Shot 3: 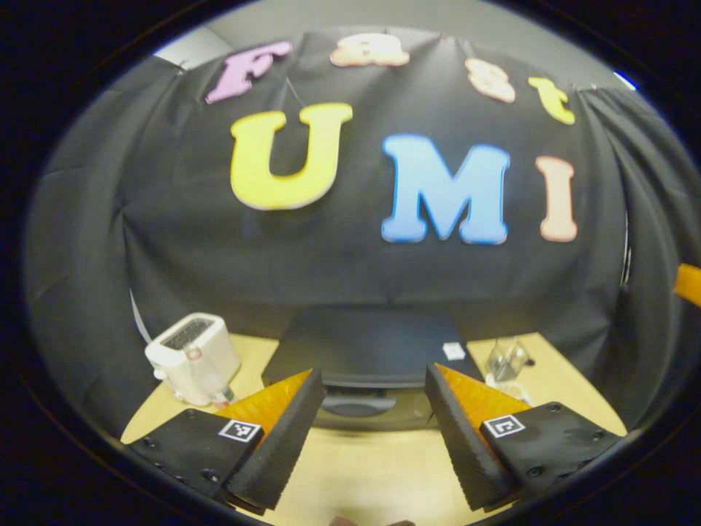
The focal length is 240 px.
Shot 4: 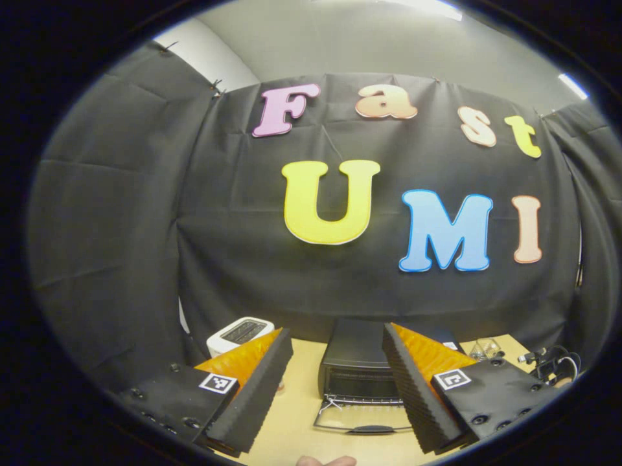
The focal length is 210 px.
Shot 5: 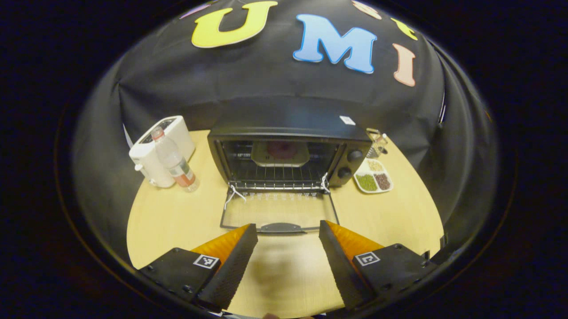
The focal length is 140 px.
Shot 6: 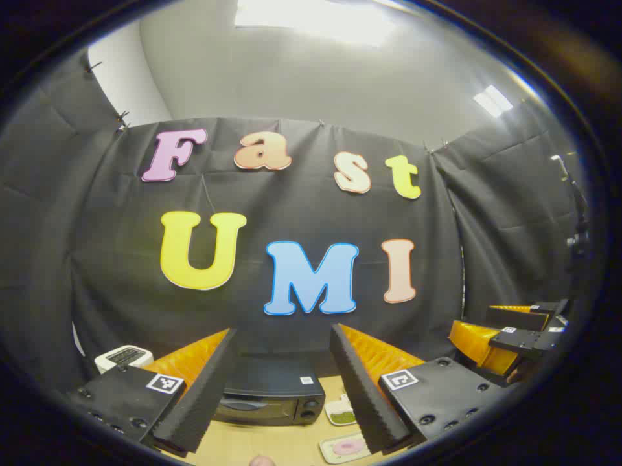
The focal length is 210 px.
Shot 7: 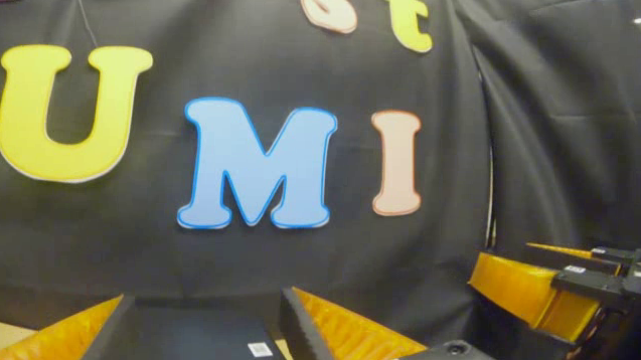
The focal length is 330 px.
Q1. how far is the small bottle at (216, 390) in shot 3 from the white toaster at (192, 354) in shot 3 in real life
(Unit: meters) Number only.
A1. 0.095

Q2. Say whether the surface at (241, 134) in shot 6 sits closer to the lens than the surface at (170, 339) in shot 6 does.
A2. no

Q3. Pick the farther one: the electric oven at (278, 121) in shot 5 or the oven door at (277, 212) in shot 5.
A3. oven door

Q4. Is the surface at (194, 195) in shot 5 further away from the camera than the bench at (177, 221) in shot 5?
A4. yes

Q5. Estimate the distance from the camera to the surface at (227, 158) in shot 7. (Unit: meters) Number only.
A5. 0.662

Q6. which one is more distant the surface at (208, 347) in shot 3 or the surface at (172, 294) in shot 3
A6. surface at (172, 294) in shot 3

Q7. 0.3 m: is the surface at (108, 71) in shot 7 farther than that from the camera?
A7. yes

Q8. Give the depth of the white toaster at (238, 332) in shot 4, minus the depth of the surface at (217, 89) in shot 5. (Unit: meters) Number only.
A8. 0.095

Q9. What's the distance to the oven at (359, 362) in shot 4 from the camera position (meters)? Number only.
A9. 0.348

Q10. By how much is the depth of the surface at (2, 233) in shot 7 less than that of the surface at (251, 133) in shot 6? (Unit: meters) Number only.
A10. 0.432

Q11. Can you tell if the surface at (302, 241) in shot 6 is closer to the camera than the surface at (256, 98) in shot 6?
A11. yes

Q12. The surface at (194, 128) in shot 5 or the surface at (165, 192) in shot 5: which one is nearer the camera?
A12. surface at (165, 192) in shot 5

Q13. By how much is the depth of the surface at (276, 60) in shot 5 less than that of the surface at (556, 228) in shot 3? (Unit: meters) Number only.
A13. 0.155

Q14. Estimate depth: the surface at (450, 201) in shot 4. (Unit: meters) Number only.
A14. 0.601

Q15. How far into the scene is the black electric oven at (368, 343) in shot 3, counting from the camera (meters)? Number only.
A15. 0.388

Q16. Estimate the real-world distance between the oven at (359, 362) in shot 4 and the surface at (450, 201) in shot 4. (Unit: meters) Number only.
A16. 0.641

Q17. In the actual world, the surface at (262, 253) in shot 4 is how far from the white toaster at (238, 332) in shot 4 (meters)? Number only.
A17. 0.340

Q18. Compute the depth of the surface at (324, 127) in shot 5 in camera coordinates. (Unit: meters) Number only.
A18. 0.273

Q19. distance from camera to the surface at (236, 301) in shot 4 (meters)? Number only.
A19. 0.796

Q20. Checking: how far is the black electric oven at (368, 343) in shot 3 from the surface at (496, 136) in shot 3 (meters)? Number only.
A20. 0.729

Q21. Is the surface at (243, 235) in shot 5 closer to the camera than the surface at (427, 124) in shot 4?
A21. yes

